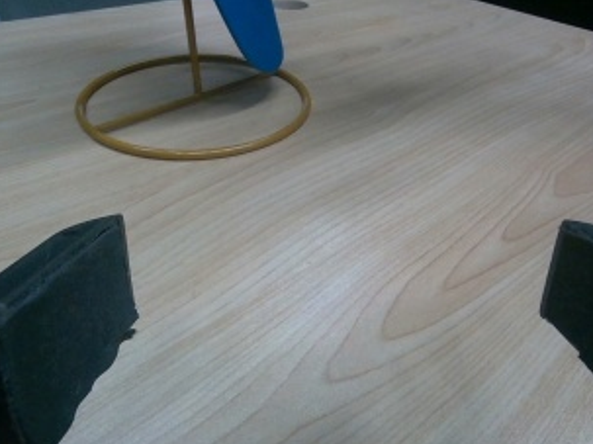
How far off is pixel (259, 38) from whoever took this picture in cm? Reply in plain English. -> The distance from the camera to pixel (259, 38) is 26.8 centimetres.
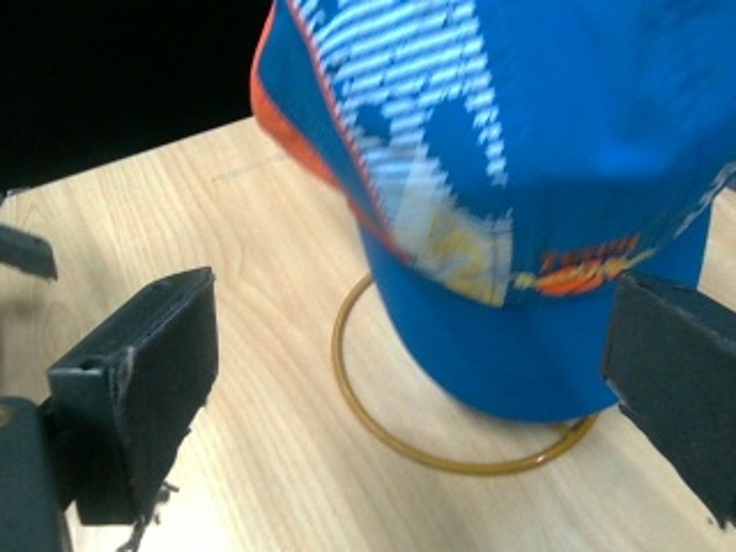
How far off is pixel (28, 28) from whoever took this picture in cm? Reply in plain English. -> The distance from the camera to pixel (28, 28) is 89.0 centimetres.
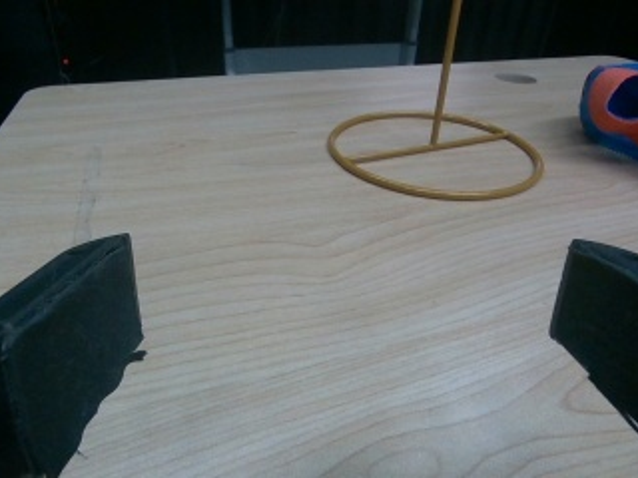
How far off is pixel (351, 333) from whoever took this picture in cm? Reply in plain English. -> The distance from the camera to pixel (351, 333) is 18.0 centimetres.
